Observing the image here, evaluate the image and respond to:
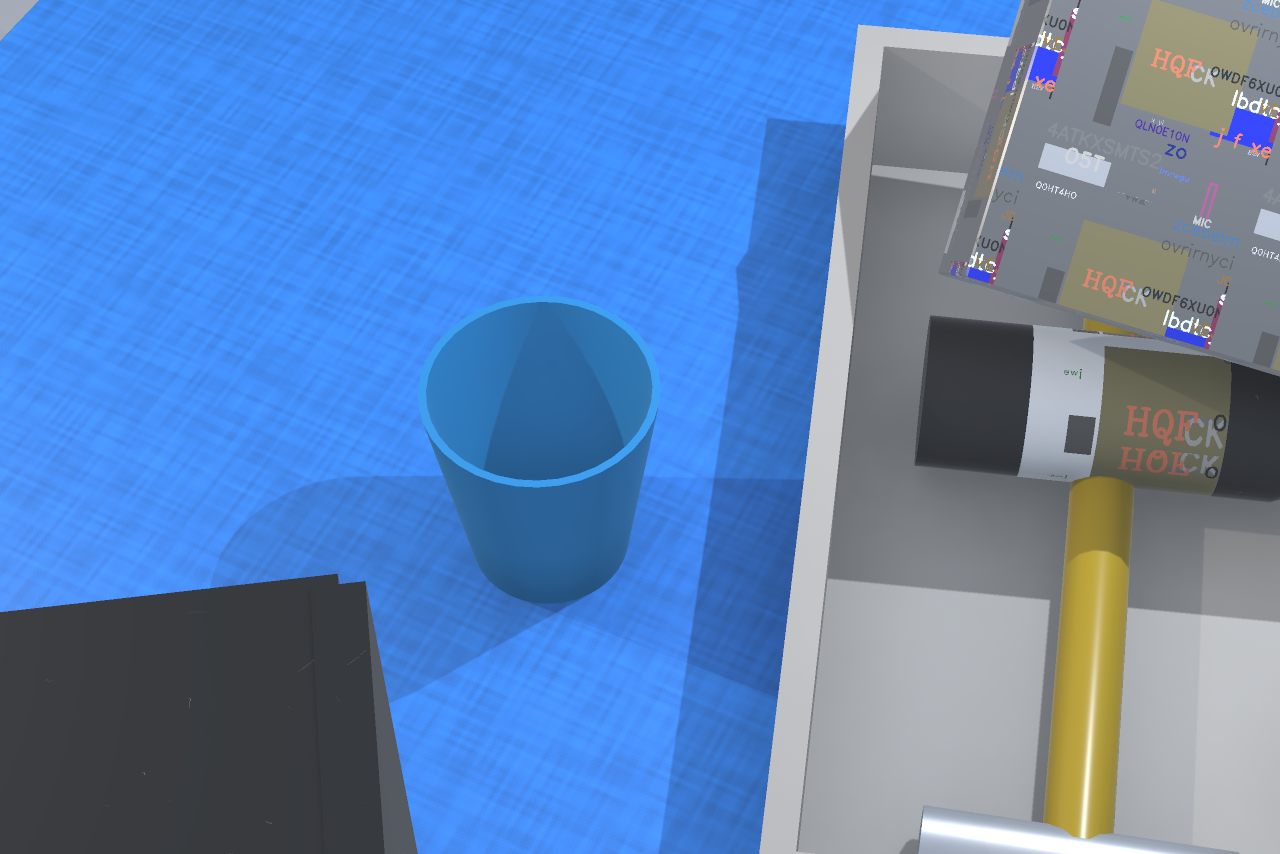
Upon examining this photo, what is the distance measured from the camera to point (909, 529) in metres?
0.93

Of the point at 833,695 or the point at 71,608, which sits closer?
the point at 71,608

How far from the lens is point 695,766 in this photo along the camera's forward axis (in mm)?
870

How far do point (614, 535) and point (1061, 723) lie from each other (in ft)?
0.59

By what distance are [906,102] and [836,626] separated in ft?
0.81

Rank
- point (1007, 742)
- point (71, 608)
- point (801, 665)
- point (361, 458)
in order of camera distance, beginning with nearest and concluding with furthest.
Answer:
point (71, 608)
point (801, 665)
point (1007, 742)
point (361, 458)

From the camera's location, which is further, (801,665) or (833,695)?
(833,695)

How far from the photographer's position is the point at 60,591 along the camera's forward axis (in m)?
0.92

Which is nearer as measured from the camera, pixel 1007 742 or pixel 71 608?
pixel 71 608

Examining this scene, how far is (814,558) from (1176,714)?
15.6 cm

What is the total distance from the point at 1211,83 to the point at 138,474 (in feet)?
1.46

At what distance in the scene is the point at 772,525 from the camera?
0.93m

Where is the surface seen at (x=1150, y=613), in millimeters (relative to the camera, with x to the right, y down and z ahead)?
(196, 72, 904)

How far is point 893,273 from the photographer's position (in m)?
1.01

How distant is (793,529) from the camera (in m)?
0.93

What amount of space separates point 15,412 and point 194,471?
0.08 m

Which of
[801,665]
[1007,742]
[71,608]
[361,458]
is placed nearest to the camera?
[71,608]

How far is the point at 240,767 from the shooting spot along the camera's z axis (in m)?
0.56

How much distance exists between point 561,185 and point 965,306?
188 millimetres

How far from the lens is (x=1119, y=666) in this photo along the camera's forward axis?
2.842ft

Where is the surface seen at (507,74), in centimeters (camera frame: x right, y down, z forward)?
(-6.1, -16.3, 108.9)

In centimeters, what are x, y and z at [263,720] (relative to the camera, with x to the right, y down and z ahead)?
(-9.0, 7.0, 56.5)

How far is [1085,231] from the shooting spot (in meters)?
0.83
